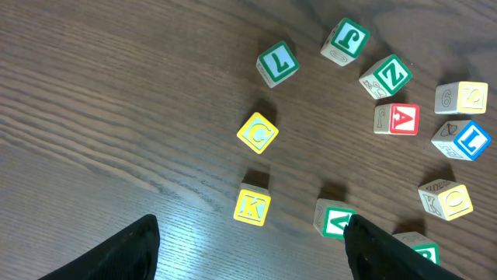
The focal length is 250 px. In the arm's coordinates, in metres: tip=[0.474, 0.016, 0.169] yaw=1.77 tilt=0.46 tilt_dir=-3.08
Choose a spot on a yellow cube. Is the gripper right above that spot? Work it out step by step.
Yellow cube: pixel (258, 132)
Where the gripper would land: (238, 171)
Offset right in the picture ~ 0.018 m
Offset up in the picture ~ 0.041 m
Picture right, in the arm's axes = (cos(yaw), sin(yaw)) = (cos(1.77), sin(1.77)) = (-0.198, 0.980)
Picture up, in the arm's axes = (-sin(yaw), cos(yaw)) = (-0.980, -0.198)
Move = offset right * picture right + offset up * picture up = 0.018 * (-0.198, 0.980) + 0.041 * (-0.980, -0.198) = (-0.044, 0.010) m
Goal = tip + move = (0.474, 0.016) + (-0.044, 0.010) = (0.430, 0.026) m
Distance to move = sqrt((-0.044)**2 + 0.010**2) = 0.045 m
Lined up (within 0.02 m)? 0.045 >= 0.02, so no
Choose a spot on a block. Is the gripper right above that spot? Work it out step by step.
Block: pixel (461, 139)
Where the gripper would land: (238, 171)
Offset right in the picture ~ 0.221 m
Offset up in the picture ~ 0.036 m
Picture right, in the arm's axes = (cos(yaw), sin(yaw)) = (cos(1.77), sin(1.77)) = (-0.198, 0.980)
Picture up, in the arm's axes = (-sin(yaw), cos(yaw)) = (-0.980, -0.198)
Move = offset right * picture right + offset up * picture up = 0.221 * (-0.198, 0.980) + 0.036 * (-0.980, -0.198) = (-0.079, 0.209) m
Goal = tip + move = (0.474, 0.016) + (-0.079, 0.209) = (0.395, 0.225) m
Distance to move = sqrt((-0.079)**2 + 0.209**2) = 0.223 m
Lined up (within 0.02 m)? 0.223 >= 0.02, so no
